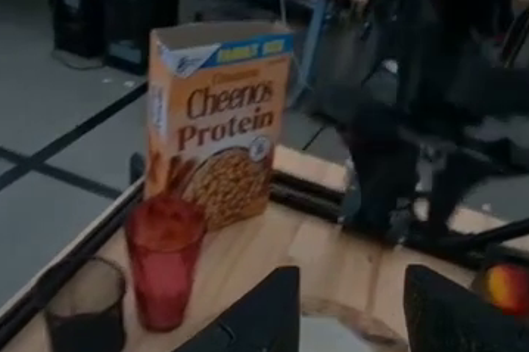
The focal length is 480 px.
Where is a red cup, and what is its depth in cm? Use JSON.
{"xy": [162, 257], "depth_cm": 50.3}
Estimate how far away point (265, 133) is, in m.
0.72
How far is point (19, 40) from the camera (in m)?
3.00
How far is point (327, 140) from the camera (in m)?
2.90
